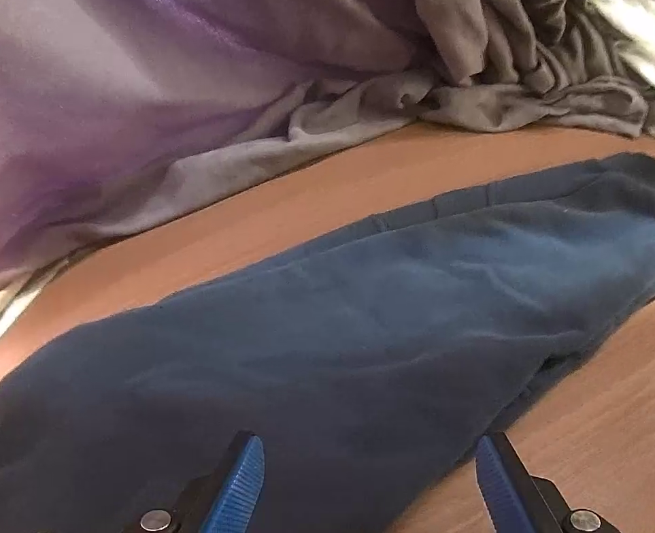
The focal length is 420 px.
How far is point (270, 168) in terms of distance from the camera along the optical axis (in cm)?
37.2

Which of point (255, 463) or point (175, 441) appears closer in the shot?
point (255, 463)

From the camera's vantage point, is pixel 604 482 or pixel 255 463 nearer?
pixel 255 463

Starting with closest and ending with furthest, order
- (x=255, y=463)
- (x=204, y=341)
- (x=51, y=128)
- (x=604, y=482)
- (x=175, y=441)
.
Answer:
(x=255, y=463) < (x=604, y=482) < (x=175, y=441) < (x=204, y=341) < (x=51, y=128)

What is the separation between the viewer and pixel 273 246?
0.304 meters

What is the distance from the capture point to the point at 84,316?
30.8 centimetres

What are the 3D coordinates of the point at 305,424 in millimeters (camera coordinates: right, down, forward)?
(-10, 68, 172)

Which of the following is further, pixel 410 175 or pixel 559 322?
pixel 410 175

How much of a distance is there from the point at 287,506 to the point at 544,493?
4.64 inches

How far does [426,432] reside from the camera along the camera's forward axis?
0.539ft

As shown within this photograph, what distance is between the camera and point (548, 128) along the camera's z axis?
1.182ft

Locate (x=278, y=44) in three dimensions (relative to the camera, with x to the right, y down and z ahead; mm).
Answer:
(-50, -209, 348)

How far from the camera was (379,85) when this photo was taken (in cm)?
38.3

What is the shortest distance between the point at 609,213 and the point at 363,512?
226mm

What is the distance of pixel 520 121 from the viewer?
0.358m

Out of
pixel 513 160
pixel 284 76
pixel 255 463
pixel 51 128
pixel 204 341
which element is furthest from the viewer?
pixel 284 76

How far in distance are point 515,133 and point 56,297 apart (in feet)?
1.540

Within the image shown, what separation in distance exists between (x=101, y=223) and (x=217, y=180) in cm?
12.6

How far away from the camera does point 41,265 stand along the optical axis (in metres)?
0.352

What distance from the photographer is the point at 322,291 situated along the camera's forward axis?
217mm

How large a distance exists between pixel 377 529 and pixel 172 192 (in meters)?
0.331

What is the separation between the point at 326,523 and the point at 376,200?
234 millimetres

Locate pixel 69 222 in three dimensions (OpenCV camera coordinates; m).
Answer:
(-0.256, -0.053, 0.354)
